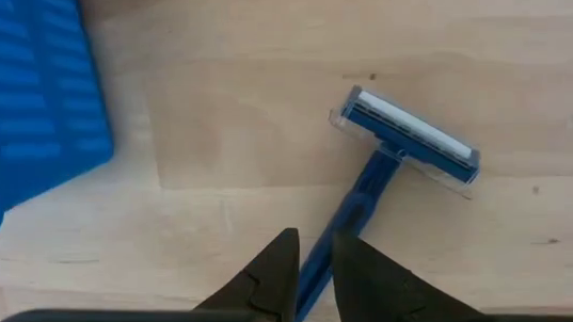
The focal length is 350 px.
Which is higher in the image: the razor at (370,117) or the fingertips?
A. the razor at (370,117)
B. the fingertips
A
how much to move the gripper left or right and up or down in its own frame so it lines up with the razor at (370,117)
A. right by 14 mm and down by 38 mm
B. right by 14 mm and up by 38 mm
B
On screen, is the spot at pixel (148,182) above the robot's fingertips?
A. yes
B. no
A
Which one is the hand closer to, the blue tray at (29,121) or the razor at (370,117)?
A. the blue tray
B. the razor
B
